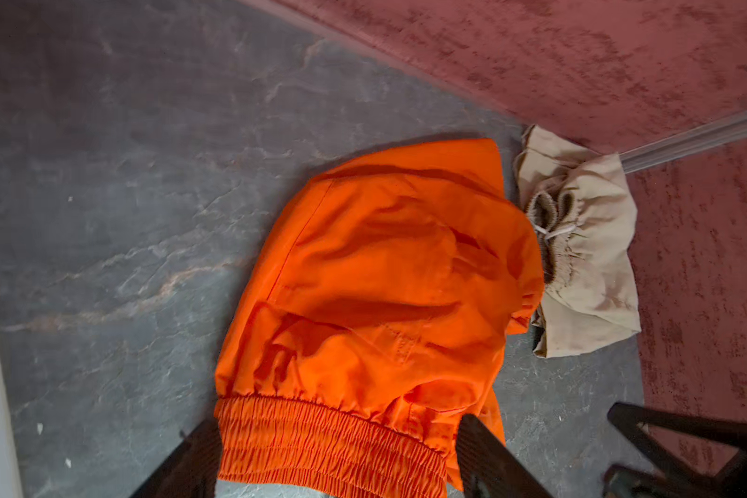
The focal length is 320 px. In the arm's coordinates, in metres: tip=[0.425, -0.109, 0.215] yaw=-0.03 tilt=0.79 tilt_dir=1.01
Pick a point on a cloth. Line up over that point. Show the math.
Cloth: pixel (396, 277)
Spot straight below the gripper: (231, 363)
Error right in the picture ≈ 0.128 m
Error up in the picture ≈ 0.065 m
Picture right, in the arm's axes = (cos(yaw), sin(yaw)) = (cos(-0.03), sin(-0.03)) = (1.000, -0.030)
Picture up, in the arm's axes = (-sin(yaw), cos(yaw)) = (0.030, 1.000)
Move = error right × picture right + error up × picture up = 0.128 × (1.000, -0.030) + 0.065 × (0.030, 1.000) = (0.130, 0.061) m
New position = tip + move = (0.425, -0.109) + (0.130, 0.061) = (0.555, -0.048) m
Distance to move = √(0.130² + 0.061²) = 0.144 m
Already lined up (within 0.02 m)? 0.144 ≥ 0.02, so no
